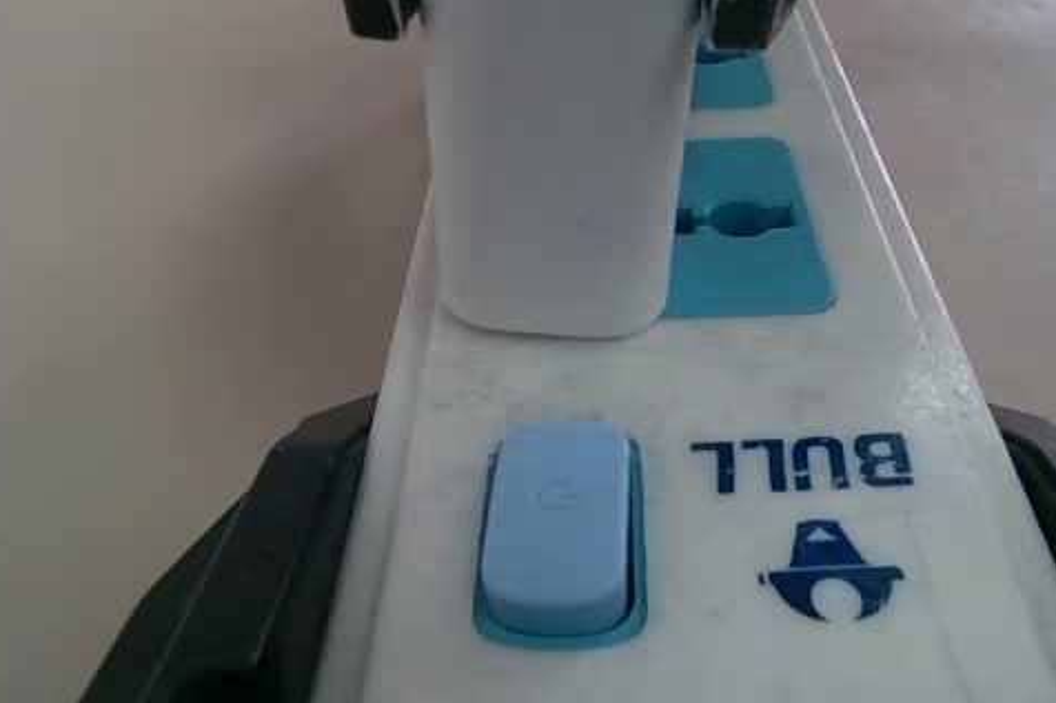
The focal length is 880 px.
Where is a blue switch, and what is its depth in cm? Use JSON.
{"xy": [562, 531], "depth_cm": 6.8}
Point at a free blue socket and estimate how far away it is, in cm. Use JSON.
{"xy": [748, 227], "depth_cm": 10.3}
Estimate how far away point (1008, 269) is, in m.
0.148
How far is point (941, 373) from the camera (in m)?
0.082
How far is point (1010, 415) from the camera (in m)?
0.087
